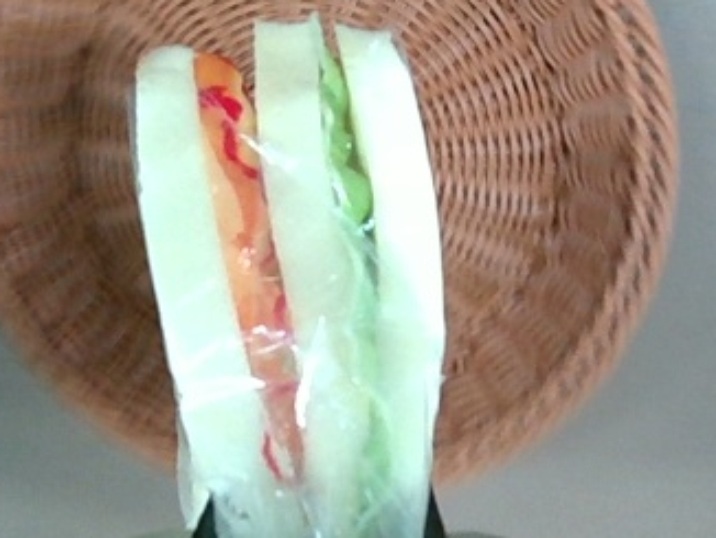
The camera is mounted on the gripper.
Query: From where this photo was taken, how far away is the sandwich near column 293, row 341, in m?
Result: 0.135 metres.
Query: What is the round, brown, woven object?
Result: It is a wicker basket.
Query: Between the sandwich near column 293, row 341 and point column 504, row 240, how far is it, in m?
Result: 0.250 metres.
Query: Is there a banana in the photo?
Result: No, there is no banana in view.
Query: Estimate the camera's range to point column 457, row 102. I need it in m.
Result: 0.352 metres.
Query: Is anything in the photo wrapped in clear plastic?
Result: Yes, it is.
